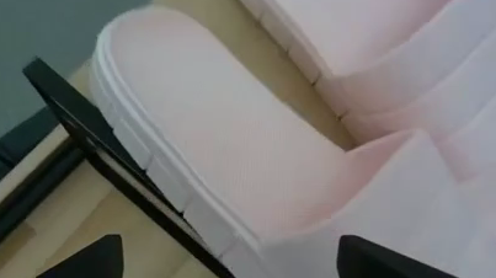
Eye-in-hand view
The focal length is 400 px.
how much to nudge the hand left or right for the strapped slide near (268,190)
Roughly is fine. Spell it out.
Right two centimetres
10 centimetres forward along the gripper axis — would that still leave it short of the strapped slide near (268,190)? Reply YES or NO.
NO
